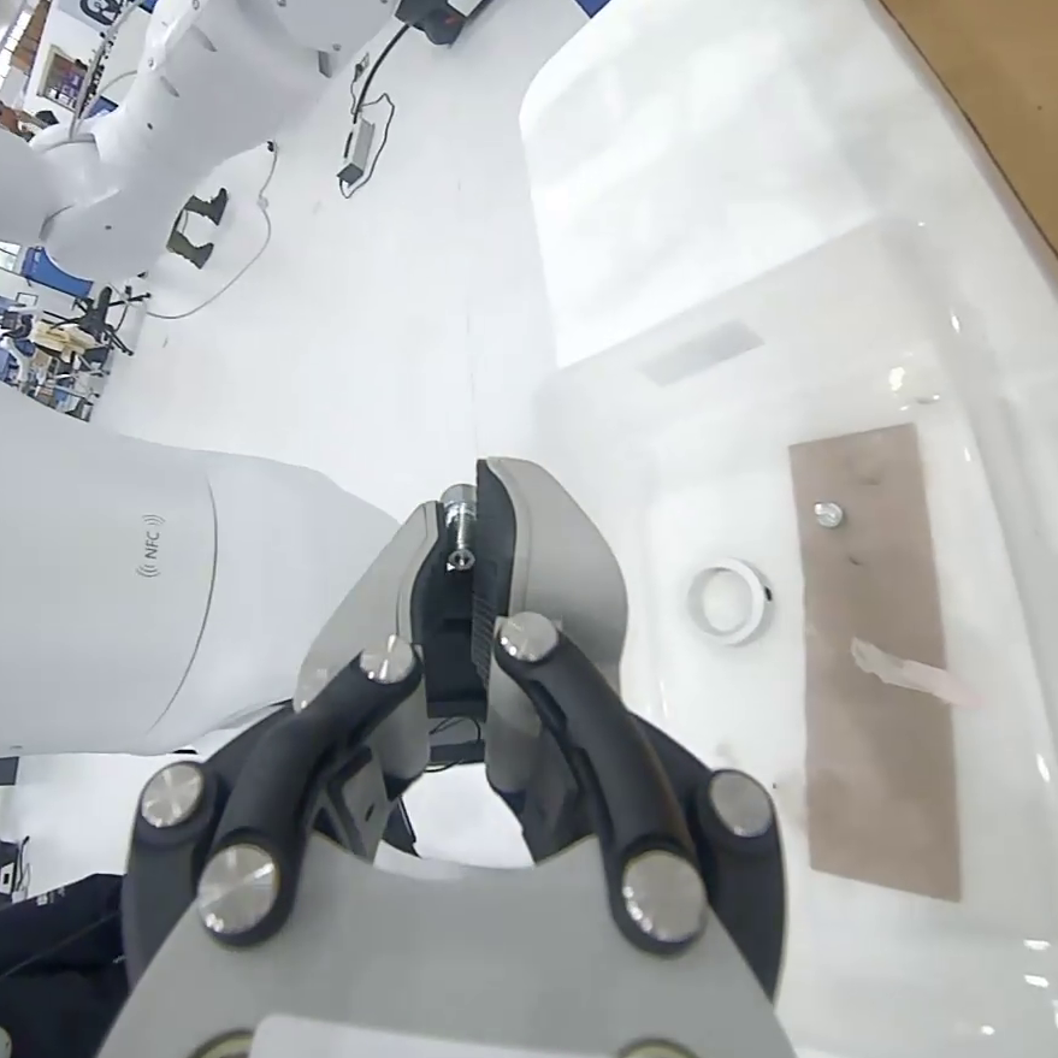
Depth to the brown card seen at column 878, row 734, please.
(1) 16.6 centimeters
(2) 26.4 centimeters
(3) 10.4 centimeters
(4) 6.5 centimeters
(2) 26.4 centimeters

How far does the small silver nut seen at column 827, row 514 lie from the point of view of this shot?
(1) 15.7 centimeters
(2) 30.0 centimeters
(2) 30.0 centimeters

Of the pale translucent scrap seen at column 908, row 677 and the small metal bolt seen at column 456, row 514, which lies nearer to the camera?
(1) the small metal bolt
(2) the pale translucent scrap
(1) the small metal bolt

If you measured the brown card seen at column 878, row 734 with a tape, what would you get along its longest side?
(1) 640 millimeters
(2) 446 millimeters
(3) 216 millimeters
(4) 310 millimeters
(3) 216 millimeters

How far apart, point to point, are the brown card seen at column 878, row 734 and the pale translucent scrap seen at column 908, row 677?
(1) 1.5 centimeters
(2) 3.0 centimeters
(2) 3.0 centimeters

